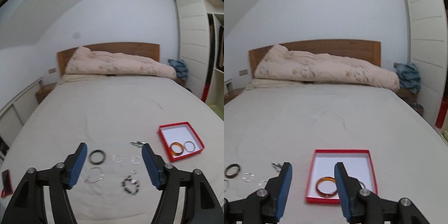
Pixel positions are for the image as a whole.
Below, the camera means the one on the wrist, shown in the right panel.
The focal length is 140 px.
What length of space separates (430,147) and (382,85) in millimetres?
956

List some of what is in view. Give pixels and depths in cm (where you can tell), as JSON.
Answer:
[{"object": "red box", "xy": [311, 181], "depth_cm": 40.7}, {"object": "dark bangle", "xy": [232, 170]}, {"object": "amber bangle", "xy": [325, 186]}]

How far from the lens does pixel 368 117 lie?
830mm

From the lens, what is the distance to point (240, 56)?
5.496 feet

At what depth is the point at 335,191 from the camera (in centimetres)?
37.3

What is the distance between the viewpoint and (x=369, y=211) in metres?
0.062

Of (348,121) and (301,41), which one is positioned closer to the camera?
(348,121)

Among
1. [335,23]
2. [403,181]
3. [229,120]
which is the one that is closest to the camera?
[403,181]

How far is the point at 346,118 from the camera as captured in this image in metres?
0.813

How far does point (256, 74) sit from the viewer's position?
1451 mm

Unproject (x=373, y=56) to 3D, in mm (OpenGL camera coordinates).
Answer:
(518, 751, -1783)

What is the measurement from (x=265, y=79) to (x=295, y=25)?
2.809ft

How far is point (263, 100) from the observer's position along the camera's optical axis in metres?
1.105

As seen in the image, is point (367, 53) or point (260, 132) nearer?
point (260, 132)

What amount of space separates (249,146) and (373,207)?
2.142 feet

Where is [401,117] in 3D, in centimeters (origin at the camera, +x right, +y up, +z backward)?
(42.6, -2.6, -85.0)

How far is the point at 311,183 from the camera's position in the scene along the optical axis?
1.316 ft

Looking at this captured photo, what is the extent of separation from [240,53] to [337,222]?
2311 millimetres
